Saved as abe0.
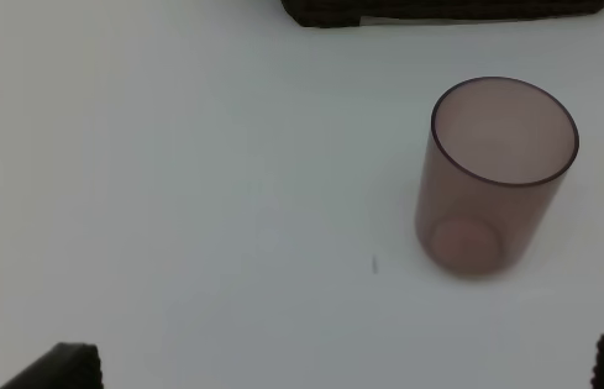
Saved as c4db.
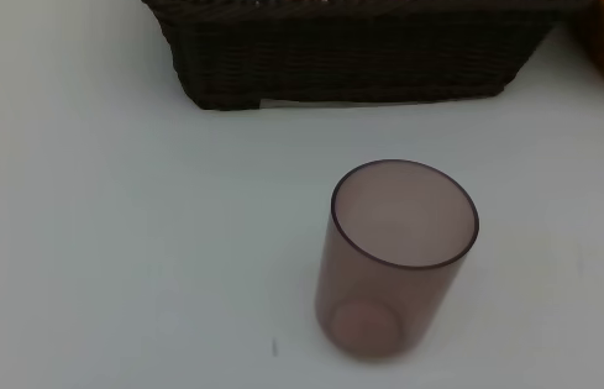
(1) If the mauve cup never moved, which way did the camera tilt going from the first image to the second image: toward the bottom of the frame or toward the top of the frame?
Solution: toward the top of the frame
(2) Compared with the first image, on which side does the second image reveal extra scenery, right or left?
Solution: right
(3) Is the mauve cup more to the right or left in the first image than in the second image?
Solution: right
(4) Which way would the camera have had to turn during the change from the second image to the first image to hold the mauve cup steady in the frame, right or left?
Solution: right
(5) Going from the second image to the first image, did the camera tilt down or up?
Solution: down
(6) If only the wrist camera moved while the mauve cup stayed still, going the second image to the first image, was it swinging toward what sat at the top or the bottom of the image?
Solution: the bottom
